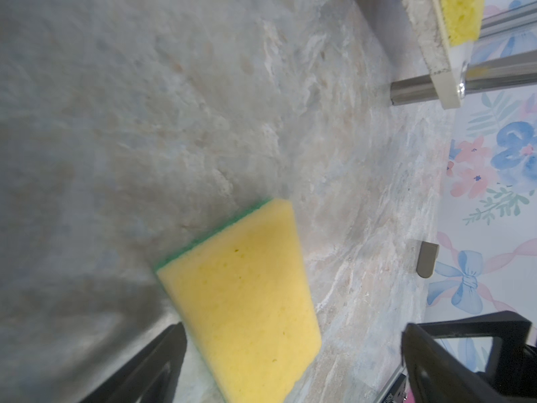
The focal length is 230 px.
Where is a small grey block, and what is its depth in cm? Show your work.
Pixel: (429, 252)
Endpoints: (423, 277), (431, 243)
Span in pixels = sqrt((431 - 423)^2 + (277 - 243)^2) = 35 px
Actual span: about 6.4 cm
Depth = focal length * actual span / span in pixels = 230 * 6.4 / 35 = 42.1 cm
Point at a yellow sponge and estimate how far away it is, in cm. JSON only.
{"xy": [457, 17], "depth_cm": 13.9}
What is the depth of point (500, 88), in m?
0.202
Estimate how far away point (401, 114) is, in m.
0.289
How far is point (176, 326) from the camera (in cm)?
8.9
